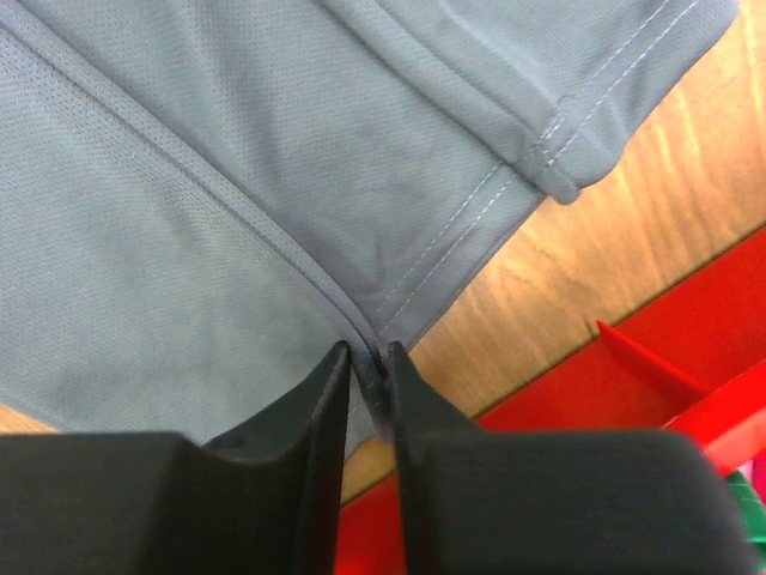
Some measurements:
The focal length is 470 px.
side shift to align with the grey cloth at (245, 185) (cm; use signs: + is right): -3.7
